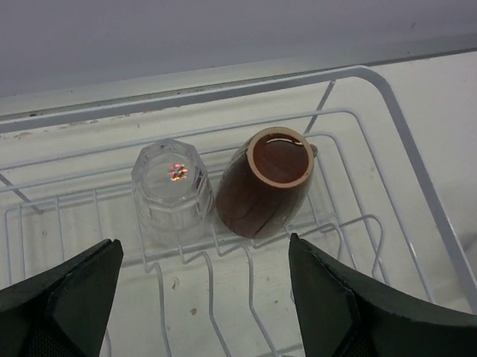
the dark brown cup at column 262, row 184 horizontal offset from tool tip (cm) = right by 3.4
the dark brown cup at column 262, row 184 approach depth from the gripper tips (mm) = 62
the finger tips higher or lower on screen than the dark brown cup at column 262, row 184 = lower
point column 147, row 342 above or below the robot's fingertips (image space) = below
